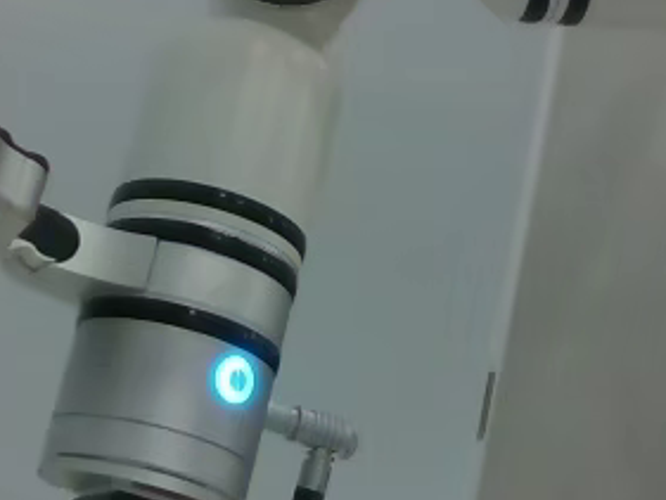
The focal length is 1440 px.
Query: Depth difference? pixel (437, 238) vs. pixel (193, 342). (in millimetres)
Result: ~436 millimetres
Query: How far is pixel (181, 233) away from pixel (446, 138), in millimetres?
Result: ~434 millimetres
Query: dist pixel (193, 342) to pixel (524, 366), in millimetres?
Result: ~1414 millimetres
